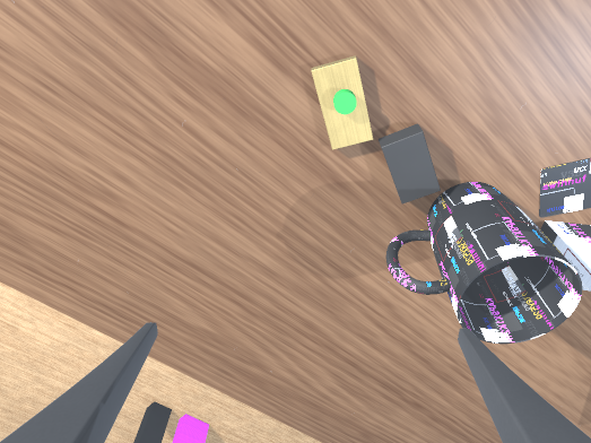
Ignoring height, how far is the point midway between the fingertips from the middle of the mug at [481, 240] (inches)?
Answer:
7.0 inches
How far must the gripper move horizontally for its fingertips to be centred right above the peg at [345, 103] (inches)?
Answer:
1.2 inches
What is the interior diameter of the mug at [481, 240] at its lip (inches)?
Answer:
3.3 inches
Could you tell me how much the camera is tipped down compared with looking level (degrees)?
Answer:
57°
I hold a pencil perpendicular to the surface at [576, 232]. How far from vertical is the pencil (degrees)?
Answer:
90°
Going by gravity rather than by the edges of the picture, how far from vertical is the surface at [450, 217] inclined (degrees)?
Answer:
4°
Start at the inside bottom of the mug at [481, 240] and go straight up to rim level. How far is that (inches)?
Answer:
4.2 inches
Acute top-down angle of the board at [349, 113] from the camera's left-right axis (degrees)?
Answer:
73°
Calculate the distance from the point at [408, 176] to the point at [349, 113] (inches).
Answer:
2.9 inches
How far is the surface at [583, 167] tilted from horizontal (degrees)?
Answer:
0°
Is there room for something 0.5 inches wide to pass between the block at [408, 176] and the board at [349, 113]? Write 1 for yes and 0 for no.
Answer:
0
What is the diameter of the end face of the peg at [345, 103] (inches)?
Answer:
0.7 inches
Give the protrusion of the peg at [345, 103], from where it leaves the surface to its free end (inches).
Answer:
0.3 inches
